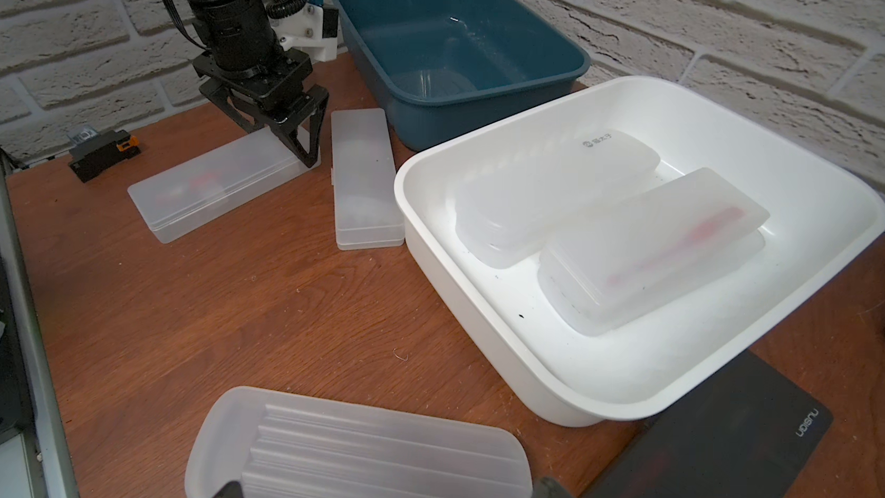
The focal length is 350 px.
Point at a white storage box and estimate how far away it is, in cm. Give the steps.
Pixel: (618, 375)
Edges: (552, 101), (738, 352)
Apparent size = √((738 − 552)² + (352 − 101)²) = 312 px
True size ≈ 26.7 cm
Depth = focal length × true size / apparent size = 350 × 26.7 / 312 = 30.0 cm
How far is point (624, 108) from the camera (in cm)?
39.5
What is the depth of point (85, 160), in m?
0.396
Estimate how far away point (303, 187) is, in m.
0.402
